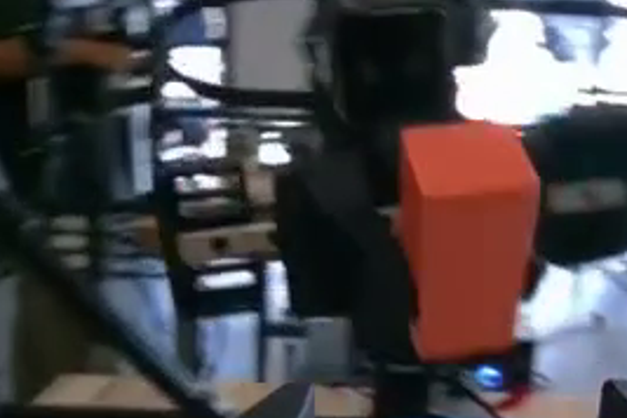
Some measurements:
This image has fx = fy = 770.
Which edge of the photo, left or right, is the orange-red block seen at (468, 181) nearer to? right
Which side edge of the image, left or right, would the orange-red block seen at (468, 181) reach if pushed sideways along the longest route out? left
